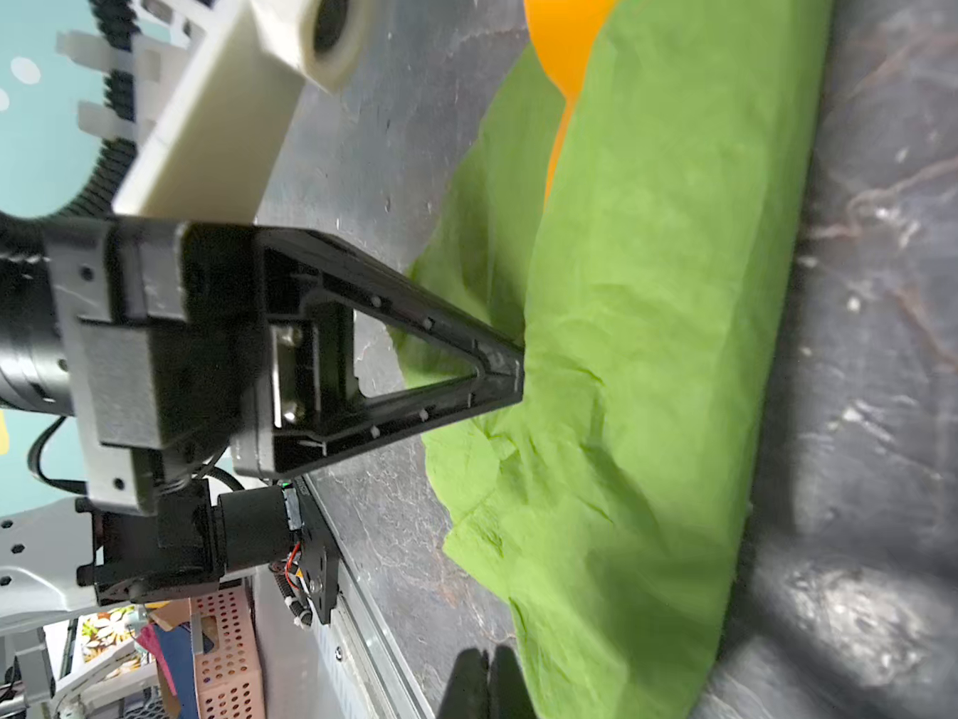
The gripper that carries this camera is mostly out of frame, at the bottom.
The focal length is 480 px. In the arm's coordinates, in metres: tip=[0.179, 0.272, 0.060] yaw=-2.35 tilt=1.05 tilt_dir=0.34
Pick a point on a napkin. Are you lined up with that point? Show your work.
Napkin: at (651, 445)
Where the gripper would land, going straight down: (584, 640)
Offset right in the picture ≈ 0.012 m
Offset up in the picture ≈ 0.043 m
Picture right, in the arm's axes = (cos(yaw), sin(yaw)) = (cos(-2.35), sin(-2.35)) = (-0.703, -0.711)
Picture up, in the arm's axes = (-sin(yaw), cos(yaw)) = (0.711, -0.703)
Move = offset right * picture right + offset up * picture up = 0.012 * (-0.703, -0.711) + 0.043 * (0.711, -0.703) = (0.022, -0.039) m
New position = tip + move = (0.179, 0.272) + (0.022, -0.039) = (0.201, 0.233) m
Distance to move = sqrt(0.022^2 + (-0.039)^2) = 0.045 m
Lined up (within 0.02 m)? 0.045 >= 0.02, so no
